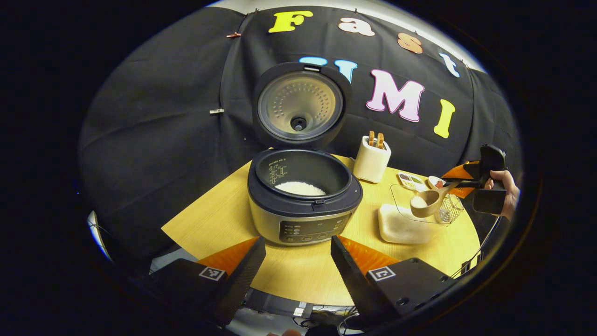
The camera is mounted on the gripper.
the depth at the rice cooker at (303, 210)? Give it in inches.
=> 8.5 in
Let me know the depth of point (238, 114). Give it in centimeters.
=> 83.9 cm
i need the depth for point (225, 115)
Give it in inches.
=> 32.5 in
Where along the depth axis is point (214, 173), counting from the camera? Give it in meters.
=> 0.915 m
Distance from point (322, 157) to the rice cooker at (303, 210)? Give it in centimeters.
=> 20.7 cm
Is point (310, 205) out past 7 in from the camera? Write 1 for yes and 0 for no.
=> 1
